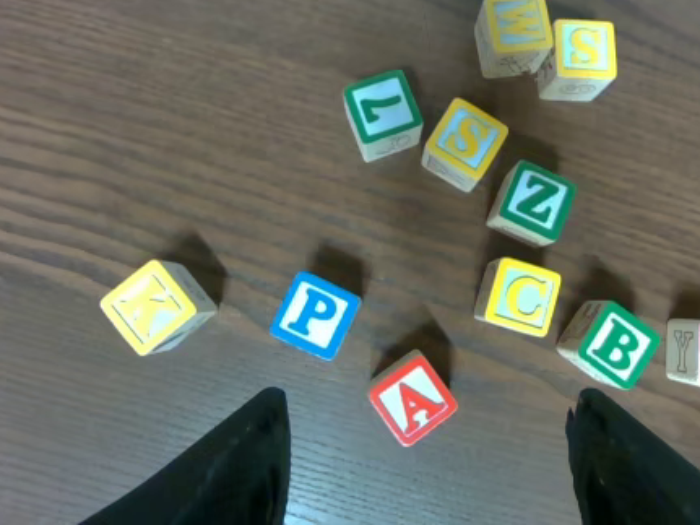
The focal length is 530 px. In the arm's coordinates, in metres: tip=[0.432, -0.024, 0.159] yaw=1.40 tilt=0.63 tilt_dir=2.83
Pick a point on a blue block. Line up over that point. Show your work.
Blue block: at (312, 322)
Where the gripper would land: (387, 357)
Offset right in the image ≈ -0.034 m
Offset up in the image ≈ 0.016 m
Image right, in the arm's axes = (cos(yaw), sin(yaw)) = (cos(1.40), sin(1.40)) = (0.170, 0.985)
Image up, in the arm's axes = (-sin(yaw), cos(yaw)) = (-0.985, 0.170)
Move = offset right * image right + offset up * image up = -0.034 * (0.170, 0.985) + 0.016 * (-0.985, 0.170) = (-0.022, -0.031) m
Target = tip + move = (0.432, -0.024) + (-0.022, -0.031) = (0.410, -0.055) m
Length of the move = sqrt((-0.022)^2 + (-0.031)^2) = 0.038 m
Lined up already (within 0.02 m)? 0.038 >= 0.02, so no
